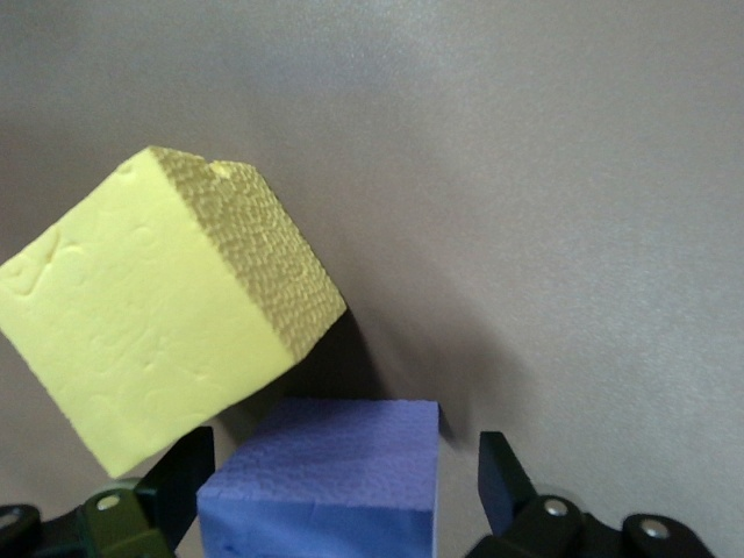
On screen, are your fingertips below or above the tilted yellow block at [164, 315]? below
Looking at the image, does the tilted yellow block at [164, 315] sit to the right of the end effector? no
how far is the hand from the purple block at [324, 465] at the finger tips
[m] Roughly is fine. approximately 0.04 m
